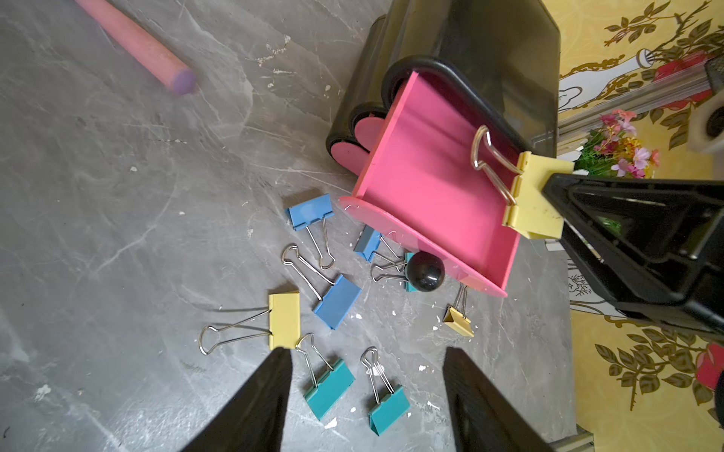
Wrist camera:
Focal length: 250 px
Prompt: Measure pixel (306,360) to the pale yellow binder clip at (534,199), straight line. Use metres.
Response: around 0.257 m

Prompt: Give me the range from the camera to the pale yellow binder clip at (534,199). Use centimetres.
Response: around 17.5 cm

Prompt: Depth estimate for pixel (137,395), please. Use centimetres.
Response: around 20.2 cm

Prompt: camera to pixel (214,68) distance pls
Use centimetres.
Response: around 26.7 cm

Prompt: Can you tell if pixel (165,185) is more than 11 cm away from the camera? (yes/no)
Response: yes

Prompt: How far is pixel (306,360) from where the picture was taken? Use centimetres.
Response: around 27.2 cm

